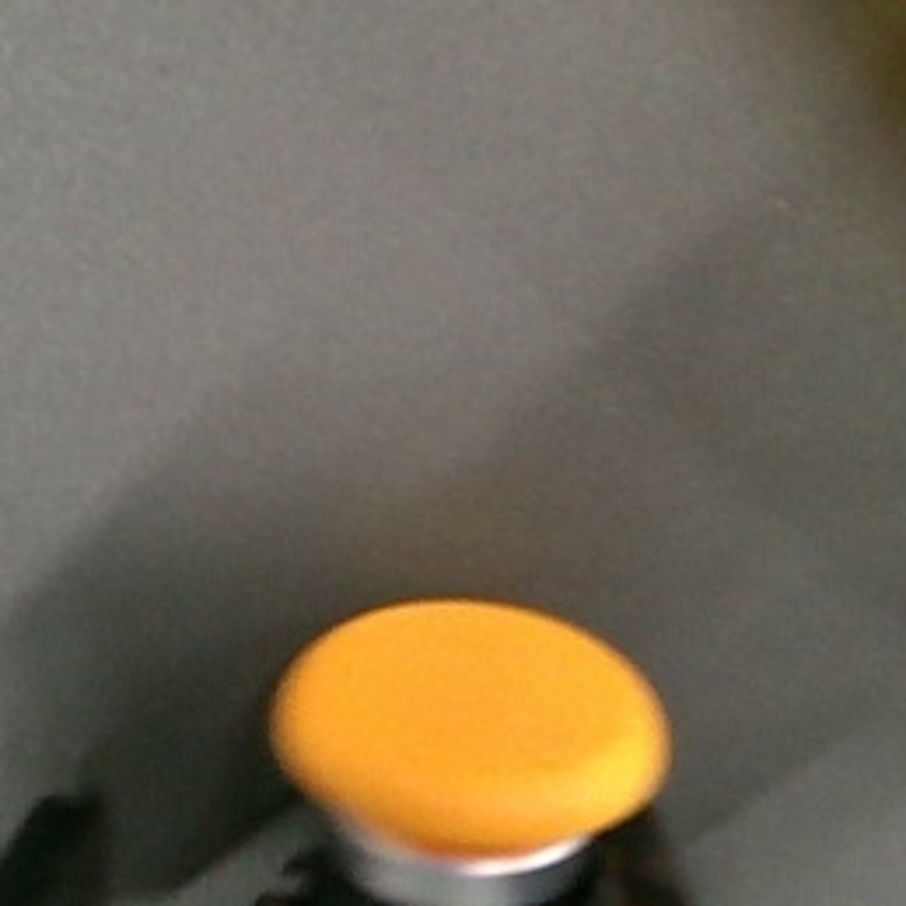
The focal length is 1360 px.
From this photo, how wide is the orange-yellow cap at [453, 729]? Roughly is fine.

0.04 m

